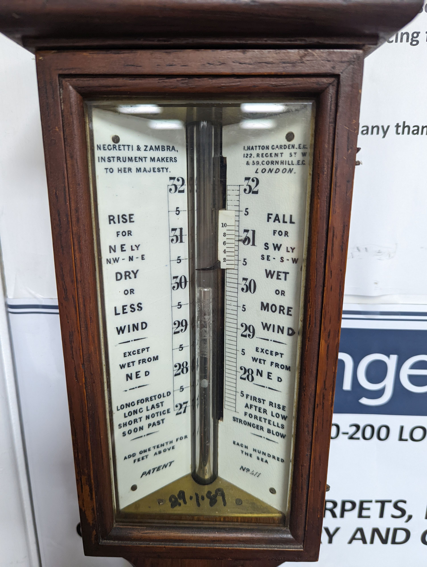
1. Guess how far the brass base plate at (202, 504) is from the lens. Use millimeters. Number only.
310
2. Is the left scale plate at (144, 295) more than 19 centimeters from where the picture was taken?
Yes.
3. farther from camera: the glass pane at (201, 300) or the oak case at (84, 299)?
glass pane
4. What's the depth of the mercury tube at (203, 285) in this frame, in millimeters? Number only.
301
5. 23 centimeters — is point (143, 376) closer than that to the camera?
No.
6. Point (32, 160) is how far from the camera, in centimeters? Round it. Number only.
37
